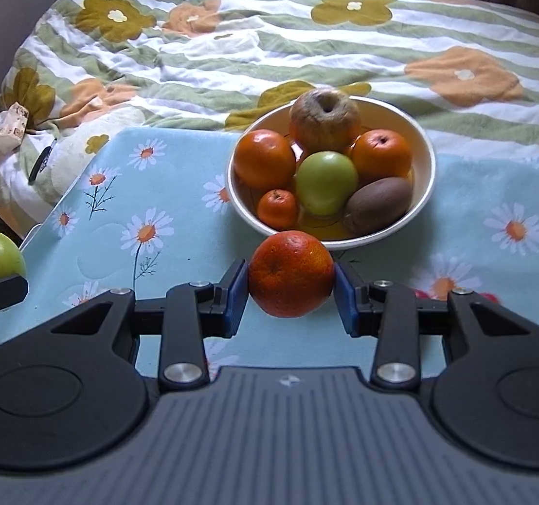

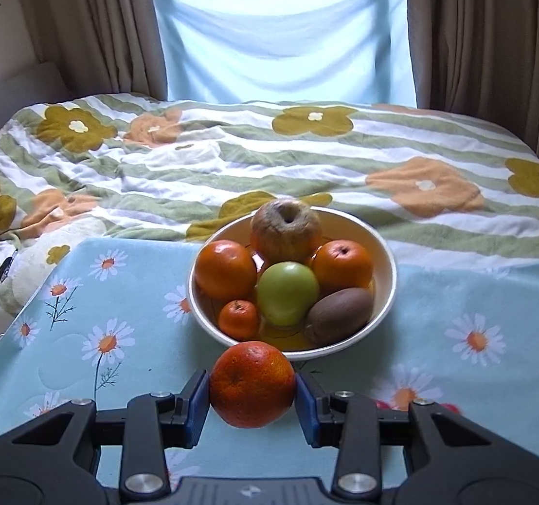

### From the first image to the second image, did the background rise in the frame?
no

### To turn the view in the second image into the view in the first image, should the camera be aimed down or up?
down

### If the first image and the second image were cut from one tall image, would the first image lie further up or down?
down

